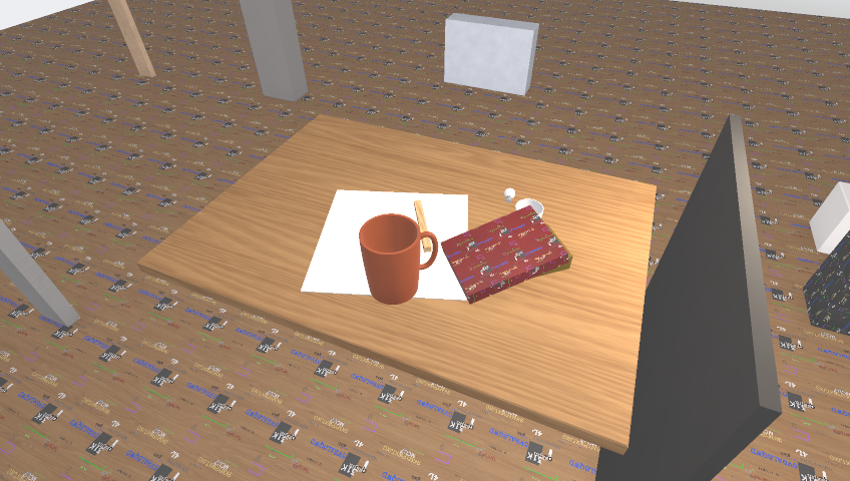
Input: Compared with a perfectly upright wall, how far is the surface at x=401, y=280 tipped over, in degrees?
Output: 3 deg
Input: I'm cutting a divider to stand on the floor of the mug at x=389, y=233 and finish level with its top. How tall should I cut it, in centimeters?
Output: 12 cm
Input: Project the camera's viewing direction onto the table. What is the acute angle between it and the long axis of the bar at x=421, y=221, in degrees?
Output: 8 deg
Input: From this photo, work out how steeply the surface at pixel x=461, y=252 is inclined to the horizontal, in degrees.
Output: 14 deg
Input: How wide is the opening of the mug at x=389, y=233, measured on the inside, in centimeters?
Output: 9 cm
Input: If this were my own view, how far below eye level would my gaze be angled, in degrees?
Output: 43 deg
